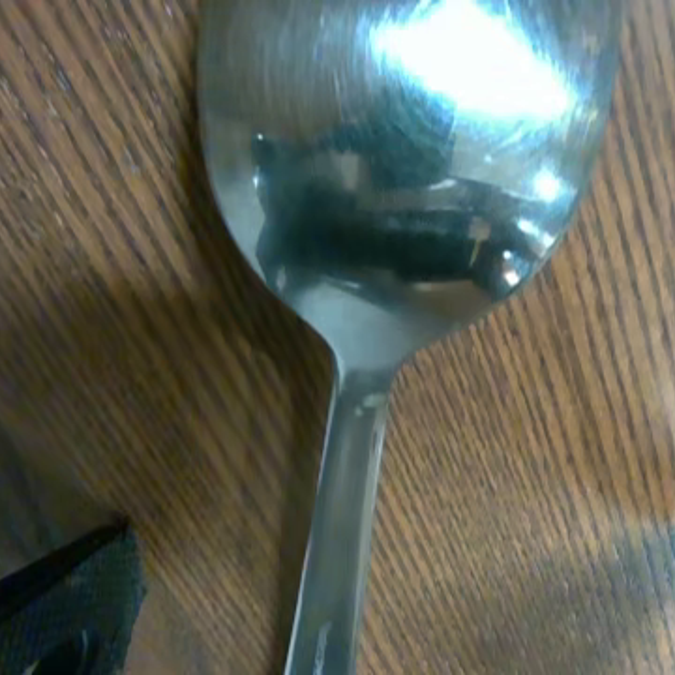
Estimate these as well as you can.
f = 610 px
| sideways move to the spoon @ [404, 115] | 0.2 centimeters left |
| the spoon @ [404, 115] observed depth | 6.4 centimeters |
